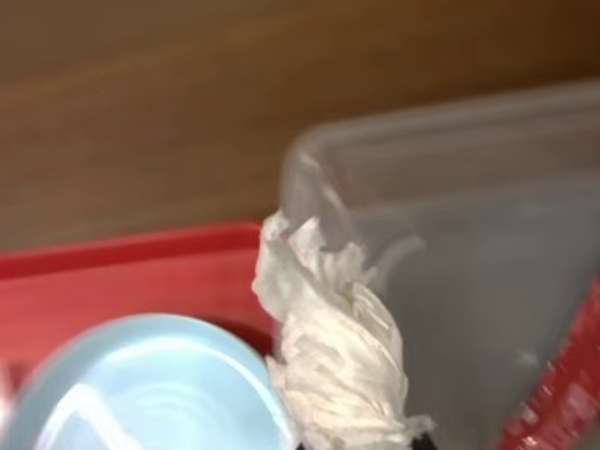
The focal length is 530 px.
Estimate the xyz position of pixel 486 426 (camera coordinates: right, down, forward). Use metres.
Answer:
(0.094, 0.102, 0.255)

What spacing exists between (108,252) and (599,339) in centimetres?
28.3

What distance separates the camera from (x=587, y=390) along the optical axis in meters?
0.219

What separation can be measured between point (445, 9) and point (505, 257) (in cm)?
18.2

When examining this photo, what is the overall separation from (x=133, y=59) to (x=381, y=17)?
0.187 meters

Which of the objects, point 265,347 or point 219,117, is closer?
point 265,347

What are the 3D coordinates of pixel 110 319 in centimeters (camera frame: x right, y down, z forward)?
(-11.4, 5.8, 33.8)

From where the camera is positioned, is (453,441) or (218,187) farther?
(218,187)

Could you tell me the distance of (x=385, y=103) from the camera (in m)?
0.342

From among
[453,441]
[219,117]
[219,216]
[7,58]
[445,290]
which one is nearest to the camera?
[453,441]

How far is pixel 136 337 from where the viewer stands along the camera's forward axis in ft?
1.043

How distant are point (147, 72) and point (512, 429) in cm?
34.1

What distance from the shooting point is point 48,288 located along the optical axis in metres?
0.359

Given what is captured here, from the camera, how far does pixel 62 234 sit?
375 millimetres

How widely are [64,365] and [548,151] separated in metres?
0.286

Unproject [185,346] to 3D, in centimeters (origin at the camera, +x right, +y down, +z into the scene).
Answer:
(-6.4, 6.9, 31.0)

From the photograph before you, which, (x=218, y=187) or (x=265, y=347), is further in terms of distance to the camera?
(x=218, y=187)

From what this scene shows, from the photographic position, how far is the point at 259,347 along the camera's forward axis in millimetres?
303

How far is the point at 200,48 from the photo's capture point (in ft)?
1.319

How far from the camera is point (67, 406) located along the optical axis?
0.322 metres

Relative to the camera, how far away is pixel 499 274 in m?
0.276

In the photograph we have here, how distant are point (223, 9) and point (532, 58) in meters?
0.216

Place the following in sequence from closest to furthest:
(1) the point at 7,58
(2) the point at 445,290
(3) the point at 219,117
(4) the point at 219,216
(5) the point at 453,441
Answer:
(5) the point at 453,441
(2) the point at 445,290
(4) the point at 219,216
(3) the point at 219,117
(1) the point at 7,58
